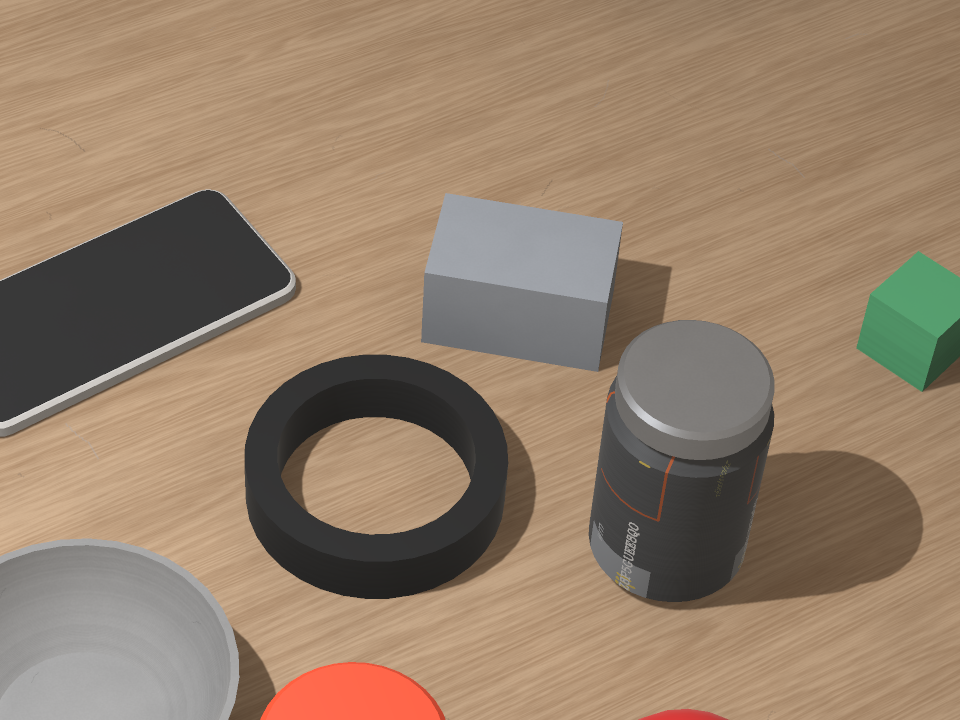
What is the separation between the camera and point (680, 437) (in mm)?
843

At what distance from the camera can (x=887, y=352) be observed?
99.6 cm

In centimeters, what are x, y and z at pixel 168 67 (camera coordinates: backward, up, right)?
(-109.8, 13.2, -14.1)

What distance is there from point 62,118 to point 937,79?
1.309 feet

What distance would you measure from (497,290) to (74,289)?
0.176 meters

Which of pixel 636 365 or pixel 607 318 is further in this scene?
pixel 607 318

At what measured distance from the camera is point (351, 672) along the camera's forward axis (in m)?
0.738

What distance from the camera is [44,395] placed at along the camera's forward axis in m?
0.960

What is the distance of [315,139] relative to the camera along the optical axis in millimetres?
1073

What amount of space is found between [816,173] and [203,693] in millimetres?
382

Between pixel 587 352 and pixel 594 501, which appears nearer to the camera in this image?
pixel 594 501

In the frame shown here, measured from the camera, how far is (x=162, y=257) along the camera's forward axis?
1.011 metres

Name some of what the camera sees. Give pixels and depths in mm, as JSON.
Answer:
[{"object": "jar", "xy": [681, 460], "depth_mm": 855}]

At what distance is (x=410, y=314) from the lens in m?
1.009

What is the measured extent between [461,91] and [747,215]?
0.144m

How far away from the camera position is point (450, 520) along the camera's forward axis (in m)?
0.910

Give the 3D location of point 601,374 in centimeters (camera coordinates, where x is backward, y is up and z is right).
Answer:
(-99.3, -0.6, 5.0)
